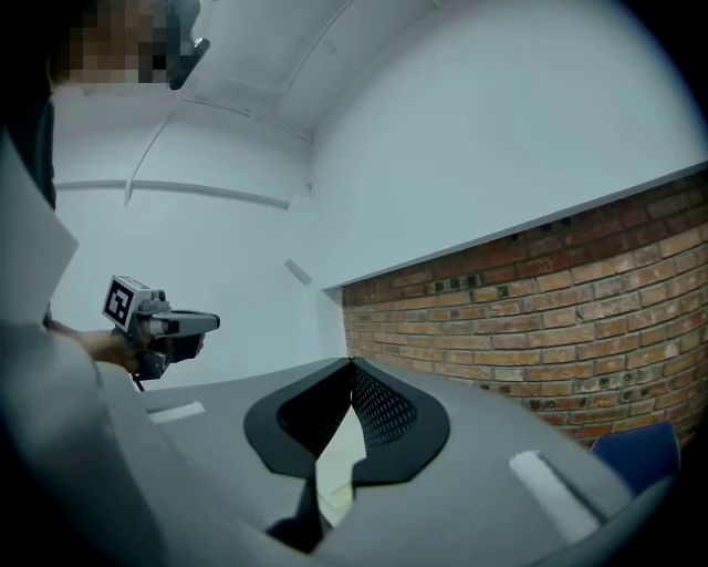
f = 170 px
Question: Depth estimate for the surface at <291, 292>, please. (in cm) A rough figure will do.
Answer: Around 114 cm.

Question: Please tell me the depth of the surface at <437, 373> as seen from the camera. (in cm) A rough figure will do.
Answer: Around 63 cm.

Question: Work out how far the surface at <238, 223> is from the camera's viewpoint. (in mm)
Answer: Around 1004 mm.

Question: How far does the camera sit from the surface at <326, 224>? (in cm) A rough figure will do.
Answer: Around 110 cm.

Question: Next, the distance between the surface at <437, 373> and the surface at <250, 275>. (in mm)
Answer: Around 1201 mm.

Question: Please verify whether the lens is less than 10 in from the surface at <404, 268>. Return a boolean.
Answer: False

